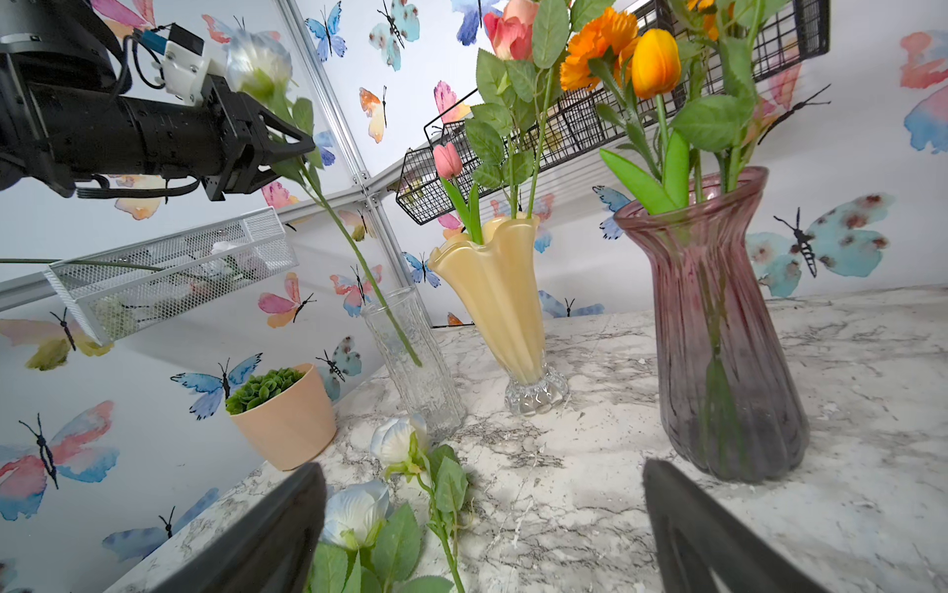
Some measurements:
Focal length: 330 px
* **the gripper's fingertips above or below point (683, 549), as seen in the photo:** above
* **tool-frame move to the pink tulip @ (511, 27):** right 0.032 m, then up 0.164 m, then forward 0.353 m
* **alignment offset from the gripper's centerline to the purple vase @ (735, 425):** right 0.194 m, then down 0.105 m
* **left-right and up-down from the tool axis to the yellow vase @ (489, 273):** right 0.011 m, then down 0.055 m
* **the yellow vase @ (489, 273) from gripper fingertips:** 0.280 m
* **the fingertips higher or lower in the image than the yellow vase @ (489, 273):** lower
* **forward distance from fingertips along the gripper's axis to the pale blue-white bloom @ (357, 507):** 0.143 m
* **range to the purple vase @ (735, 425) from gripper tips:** 0.251 m
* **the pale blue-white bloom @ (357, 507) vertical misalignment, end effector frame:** down 0.236 m
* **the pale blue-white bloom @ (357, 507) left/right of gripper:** left
